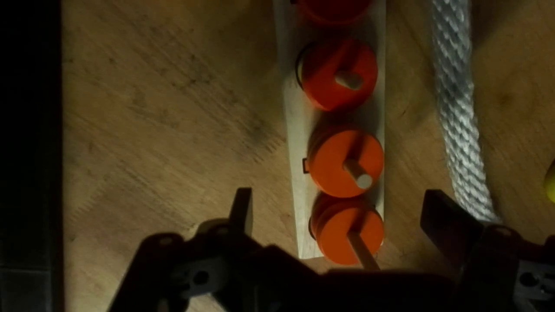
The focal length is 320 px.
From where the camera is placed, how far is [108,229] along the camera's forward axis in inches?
7.30

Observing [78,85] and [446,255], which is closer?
[446,255]

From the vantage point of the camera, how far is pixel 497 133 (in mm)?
193

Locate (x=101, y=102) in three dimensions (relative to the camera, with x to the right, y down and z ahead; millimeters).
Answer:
(-90, -28, 162)

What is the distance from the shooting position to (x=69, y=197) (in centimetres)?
17.7

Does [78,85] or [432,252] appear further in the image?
[432,252]

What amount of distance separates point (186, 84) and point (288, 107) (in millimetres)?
54

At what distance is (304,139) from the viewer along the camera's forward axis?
0.165 m

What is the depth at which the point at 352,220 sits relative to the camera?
0.160 meters

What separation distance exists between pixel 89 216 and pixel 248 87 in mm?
116

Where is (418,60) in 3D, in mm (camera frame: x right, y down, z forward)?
(76, -53, 174)

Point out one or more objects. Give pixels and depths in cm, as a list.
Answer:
- round orange discs [334, 242]: 16.3 cm

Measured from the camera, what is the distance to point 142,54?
157 mm

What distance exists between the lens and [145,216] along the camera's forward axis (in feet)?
0.608

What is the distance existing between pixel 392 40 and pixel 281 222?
0.398ft

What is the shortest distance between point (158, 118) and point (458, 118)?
0.530 feet

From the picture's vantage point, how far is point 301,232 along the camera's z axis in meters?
0.184

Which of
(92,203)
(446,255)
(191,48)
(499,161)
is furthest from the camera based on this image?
(499,161)
